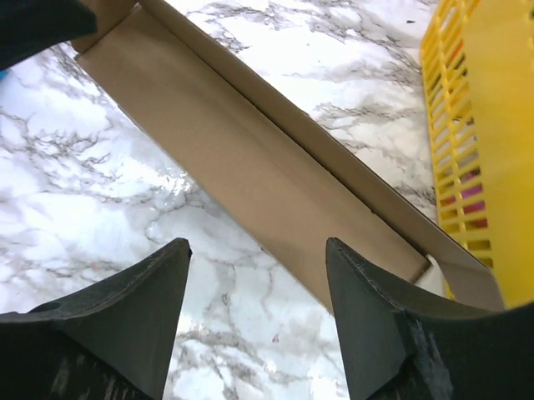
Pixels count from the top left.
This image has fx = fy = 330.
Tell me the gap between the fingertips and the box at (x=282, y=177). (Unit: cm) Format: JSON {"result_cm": 7.2}
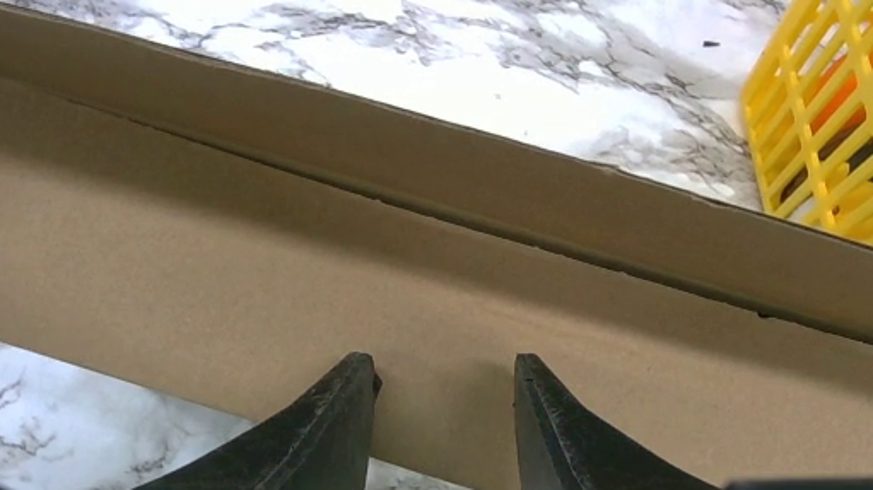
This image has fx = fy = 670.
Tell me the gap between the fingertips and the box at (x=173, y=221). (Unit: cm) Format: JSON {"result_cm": 7.3}
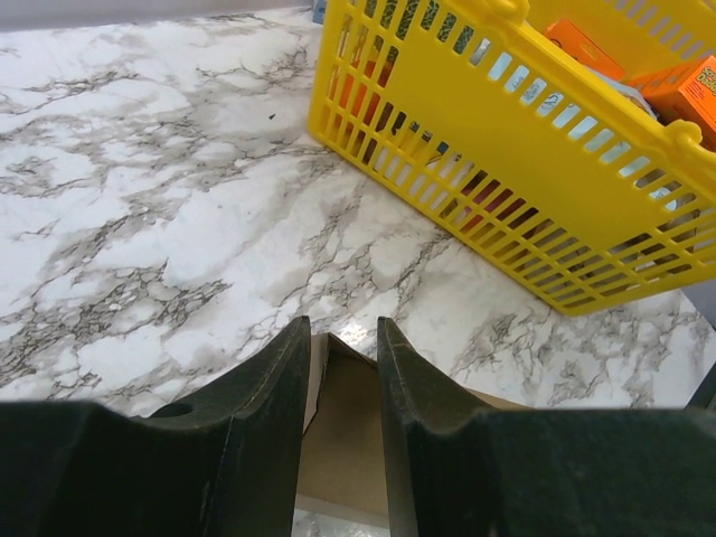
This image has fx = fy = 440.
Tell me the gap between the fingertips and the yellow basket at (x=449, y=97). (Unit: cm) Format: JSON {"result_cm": 28.3}
